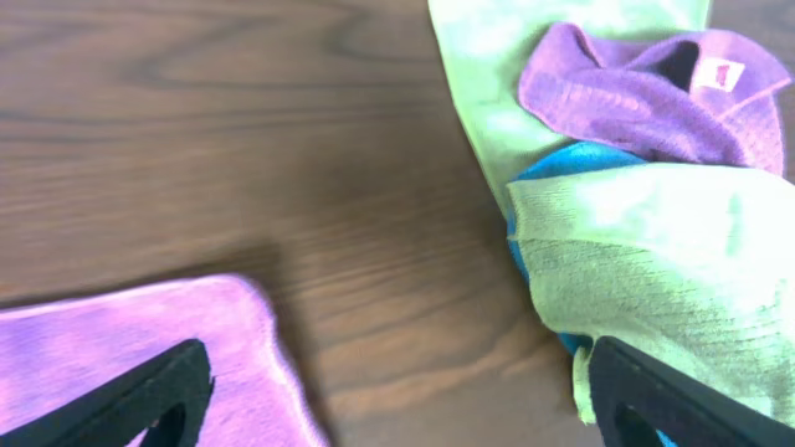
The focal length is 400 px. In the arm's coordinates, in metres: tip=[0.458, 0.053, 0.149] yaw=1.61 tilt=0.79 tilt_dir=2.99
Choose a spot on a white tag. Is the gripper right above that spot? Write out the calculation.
White tag: pixel (718, 72)
Spot straight below the gripper: (343, 367)
Offset right in the image ≈ 0.274 m
Offset up in the image ≈ 0.215 m
Image right, in the arm's axes = (cos(yaw), sin(yaw)) = (cos(1.61), sin(1.61)) = (-0.039, 0.999)
Image up, in the arm's axes = (-sin(yaw), cos(yaw)) = (-0.999, -0.039)
Move = offset right × image right + offset up × image up = 0.274 × (-0.039, 0.999) + 0.215 × (-0.999, -0.039) = (-0.225, 0.265) m
New position = tip + move = (0.458, 0.053) + (-0.225, 0.265) = (0.233, 0.318) m
Length of the move = √((-0.225)² + 0.265²) = 0.348 m
Lined up (within 0.02 m)? 0.348 ≥ 0.02, so no
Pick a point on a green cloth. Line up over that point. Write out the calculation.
Green cloth: pixel (655, 241)
Spot straight below the gripper: (343, 367)
Offset right in the image ≈ 0.196 m
Offset up in the image ≈ 0.078 m
Image right, in the arm's axes = (cos(yaw), sin(yaw)) = (cos(1.61), sin(1.61)) = (-0.039, 0.999)
Image up, in the arm's axes = (-sin(yaw), cos(yaw)) = (-0.999, -0.039)
Move = offset right × image right + offset up × image up = 0.196 × (-0.039, 0.999) + 0.078 × (-0.999, -0.039) = (-0.086, 0.193) m
New position = tip + move = (0.458, 0.053) + (-0.086, 0.193) = (0.372, 0.246) m
Length of the move = √((-0.086)² + 0.193²) = 0.211 m
Lined up to begin with (within 0.02 m)? 0.211 ≥ 0.02, so no
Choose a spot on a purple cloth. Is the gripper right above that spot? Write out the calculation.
Purple cloth: pixel (668, 98)
Spot straight below the gripper: (343, 367)
Offset right in the image ≈ 0.233 m
Offset up in the image ≈ 0.193 m
Image right, in the arm's axes = (cos(yaw), sin(yaw)) = (cos(1.61), sin(1.61)) = (-0.039, 0.999)
Image up, in the arm's axes = (-sin(yaw), cos(yaw)) = (-0.999, -0.039)
Move = offset right × image right + offset up × image up = 0.233 × (-0.039, 0.999) + 0.193 × (-0.999, -0.039) = (-0.202, 0.225) m
New position = tip + move = (0.458, 0.053) + (-0.202, 0.225) = (0.256, 0.278) m
Length of the move = √((-0.202)² + 0.225²) = 0.302 m
Lined up (within 0.02 m)? 0.302 ≥ 0.02, so no
